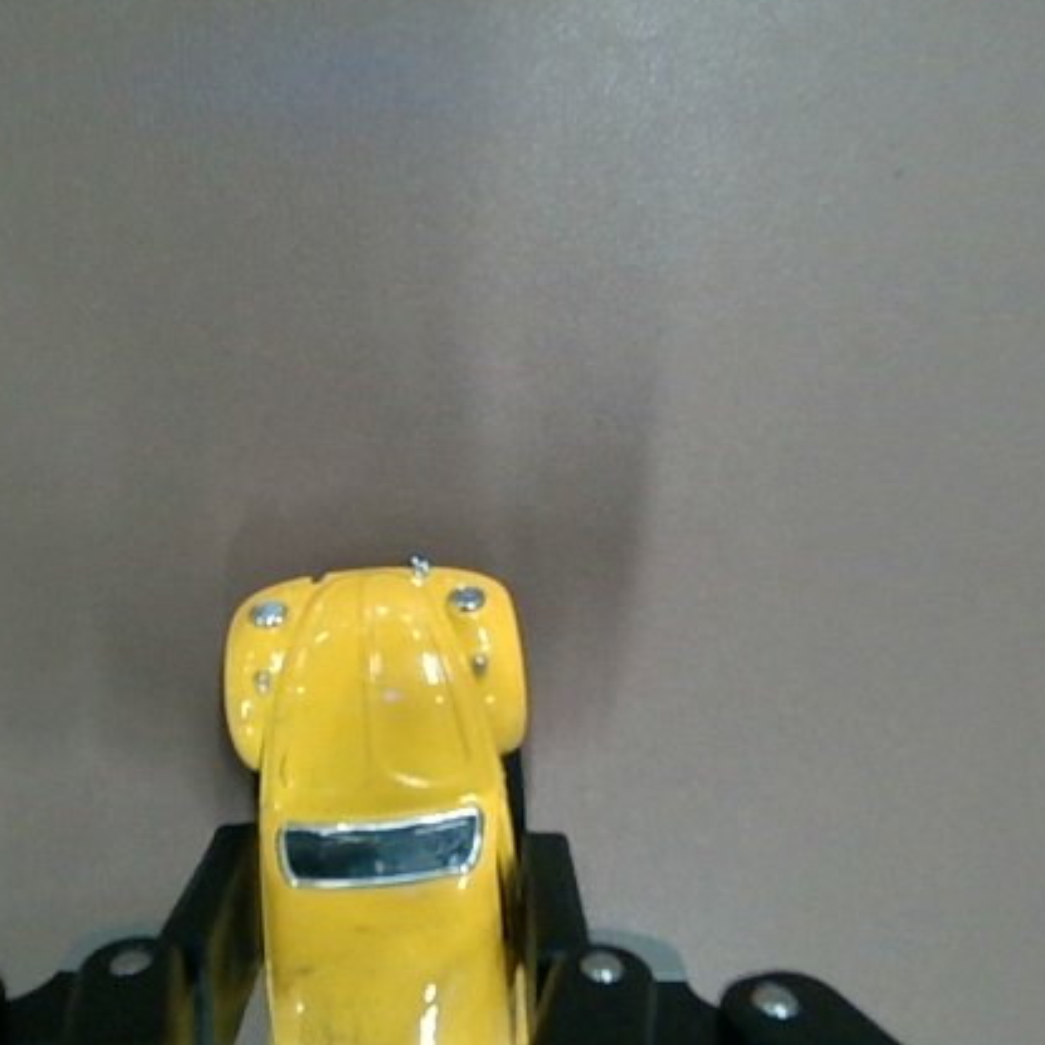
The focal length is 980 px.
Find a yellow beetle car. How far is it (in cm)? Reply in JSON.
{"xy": [373, 678], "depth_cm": 13.9}
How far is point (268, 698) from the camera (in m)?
0.143
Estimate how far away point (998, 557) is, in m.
0.169
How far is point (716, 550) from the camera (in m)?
0.167
